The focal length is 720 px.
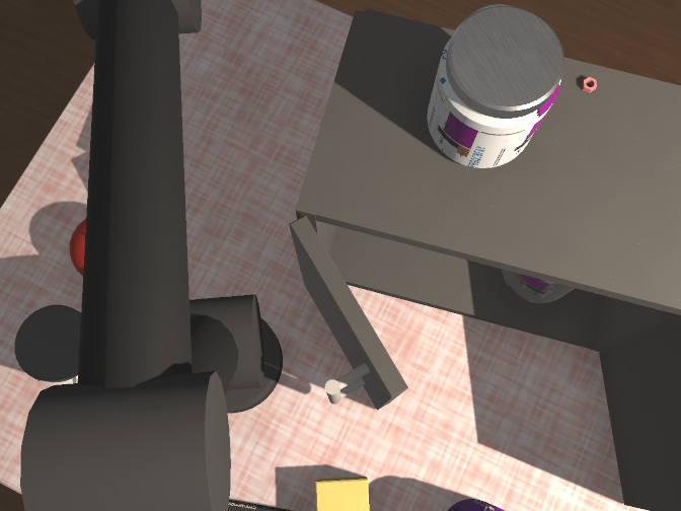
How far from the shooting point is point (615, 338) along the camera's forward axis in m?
0.647

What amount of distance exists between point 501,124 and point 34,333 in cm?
39.7

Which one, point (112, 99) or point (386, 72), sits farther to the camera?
point (386, 72)

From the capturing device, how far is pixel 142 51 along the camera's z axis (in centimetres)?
47.3

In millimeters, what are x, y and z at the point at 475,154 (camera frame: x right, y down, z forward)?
(95, -70, 502)

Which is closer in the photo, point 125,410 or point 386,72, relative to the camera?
point 125,410

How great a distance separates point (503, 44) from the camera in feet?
1.473

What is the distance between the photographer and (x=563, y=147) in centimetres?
53.5

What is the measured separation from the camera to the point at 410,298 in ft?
2.330

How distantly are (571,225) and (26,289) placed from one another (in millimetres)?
527

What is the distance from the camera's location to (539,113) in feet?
1.500

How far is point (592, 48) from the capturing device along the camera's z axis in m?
1.576

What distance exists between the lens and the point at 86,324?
37.2cm

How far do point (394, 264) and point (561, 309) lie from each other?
6.71 inches

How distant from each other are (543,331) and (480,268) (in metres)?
0.086

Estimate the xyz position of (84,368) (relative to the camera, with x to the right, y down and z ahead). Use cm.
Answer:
(-12.6, 5.6, 35.9)

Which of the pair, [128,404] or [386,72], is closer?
[128,404]

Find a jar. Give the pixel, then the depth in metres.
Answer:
(494, 85), 0.442 metres
